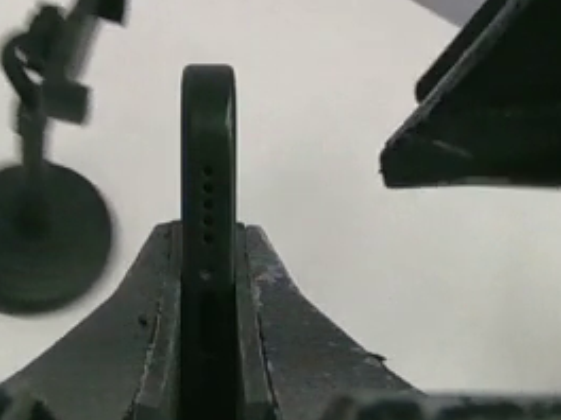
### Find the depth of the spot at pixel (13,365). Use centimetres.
50.1 cm

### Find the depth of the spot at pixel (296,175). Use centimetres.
63.1 cm

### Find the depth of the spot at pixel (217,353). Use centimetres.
11.7 cm

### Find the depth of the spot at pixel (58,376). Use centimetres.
8.1 cm

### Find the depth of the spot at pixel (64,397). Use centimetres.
7.5 cm

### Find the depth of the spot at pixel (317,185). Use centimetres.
63.1 cm

